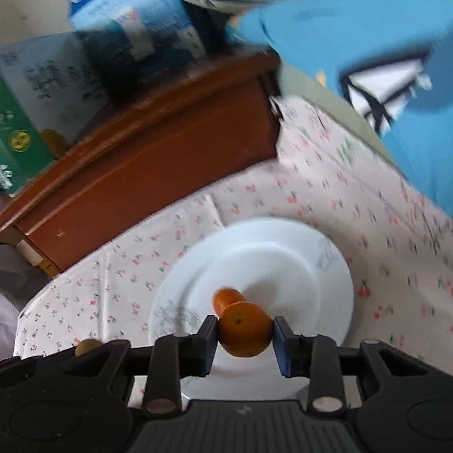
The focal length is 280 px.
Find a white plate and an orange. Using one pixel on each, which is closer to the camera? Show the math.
White plate: at (286, 267), depth ~ 28.1 cm
Orange: at (244, 325), depth ~ 13.3 cm
Comparison: 13.3 < 28.1
Closer to the camera: orange
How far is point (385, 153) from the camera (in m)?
0.192
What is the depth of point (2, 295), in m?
0.466
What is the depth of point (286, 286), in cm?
26.8
